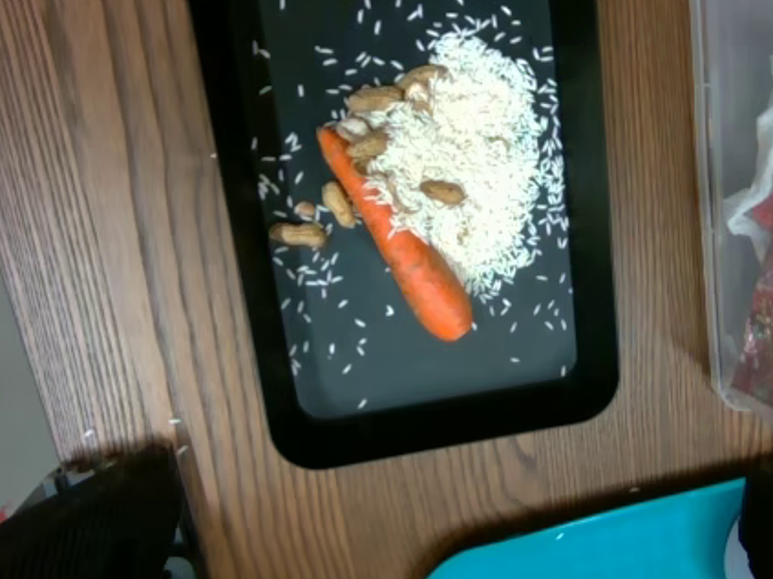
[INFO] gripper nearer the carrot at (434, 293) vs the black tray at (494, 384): The carrot.
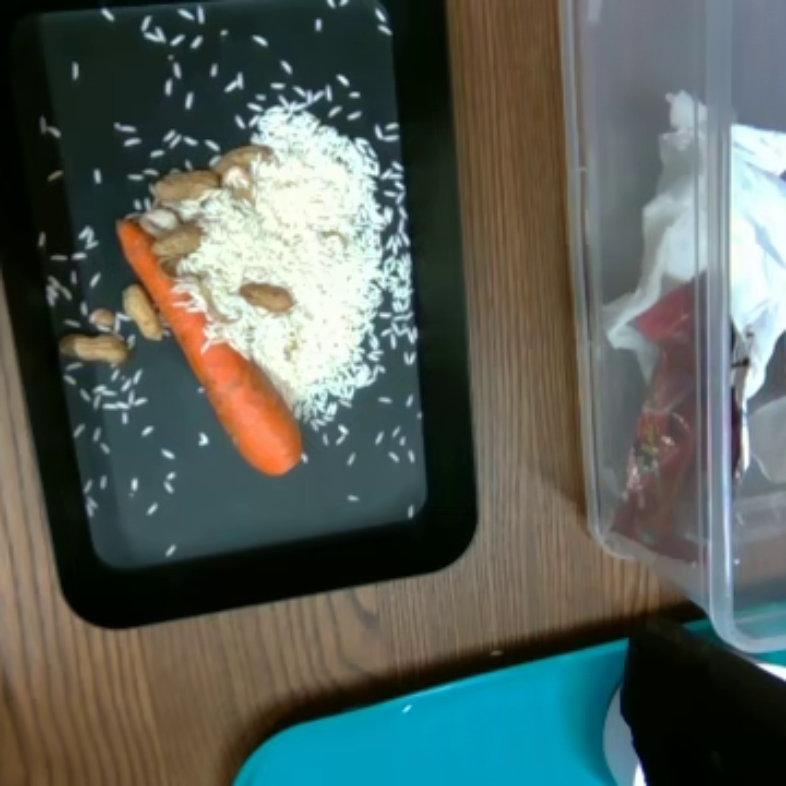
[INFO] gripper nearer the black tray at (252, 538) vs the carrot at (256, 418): The carrot.
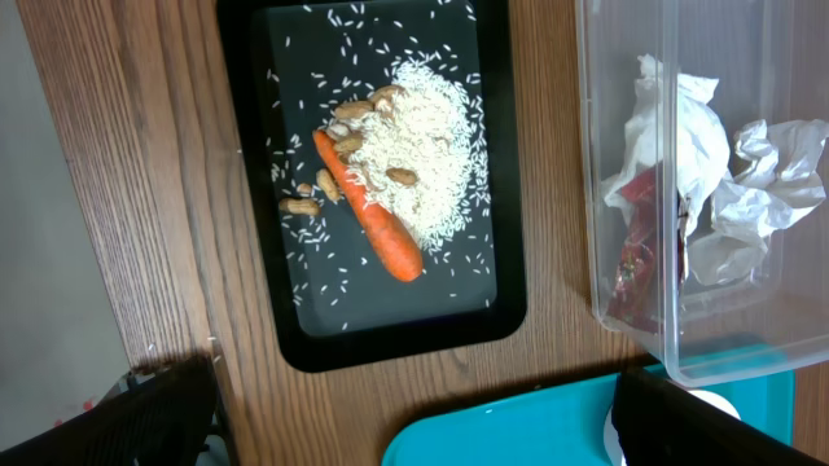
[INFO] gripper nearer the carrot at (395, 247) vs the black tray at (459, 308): The carrot.
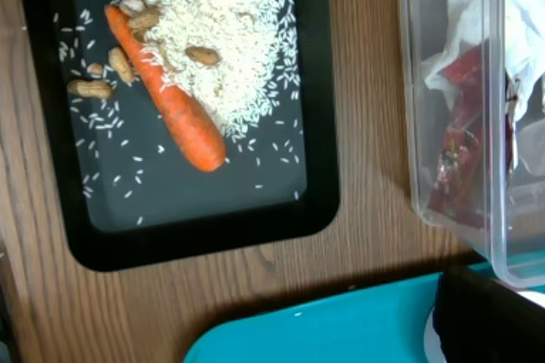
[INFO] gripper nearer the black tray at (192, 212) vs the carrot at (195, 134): The carrot.
